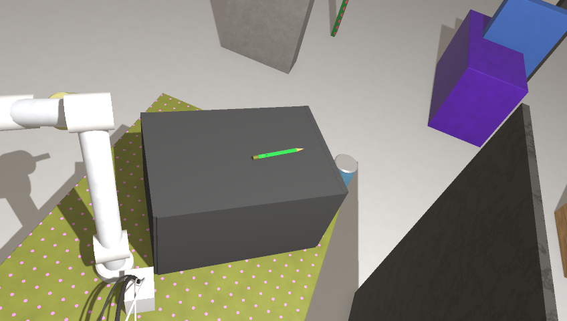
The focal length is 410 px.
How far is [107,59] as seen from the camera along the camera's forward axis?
8.381 feet

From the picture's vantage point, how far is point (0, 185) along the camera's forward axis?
6.094 ft

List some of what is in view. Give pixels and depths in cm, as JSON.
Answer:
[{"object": "pencil", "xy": [275, 153], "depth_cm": 97.6}]

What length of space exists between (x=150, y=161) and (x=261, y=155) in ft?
0.815

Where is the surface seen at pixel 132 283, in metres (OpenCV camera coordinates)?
(-0.331, 0.270, 0.894)

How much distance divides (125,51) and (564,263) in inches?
114.61

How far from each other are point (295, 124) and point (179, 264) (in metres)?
0.455

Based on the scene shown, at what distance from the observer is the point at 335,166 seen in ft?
3.293

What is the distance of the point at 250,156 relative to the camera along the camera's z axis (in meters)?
0.965

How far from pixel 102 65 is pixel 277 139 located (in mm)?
1921

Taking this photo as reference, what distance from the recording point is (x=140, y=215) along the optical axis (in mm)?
1095

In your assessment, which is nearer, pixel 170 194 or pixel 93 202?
pixel 93 202

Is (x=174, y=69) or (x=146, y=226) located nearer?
(x=146, y=226)

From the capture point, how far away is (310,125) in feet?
3.547

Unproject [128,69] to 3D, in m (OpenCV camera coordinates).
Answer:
(-0.965, -0.567, 2.541)

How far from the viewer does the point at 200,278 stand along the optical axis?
101.9cm

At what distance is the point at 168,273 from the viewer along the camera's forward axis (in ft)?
3.309
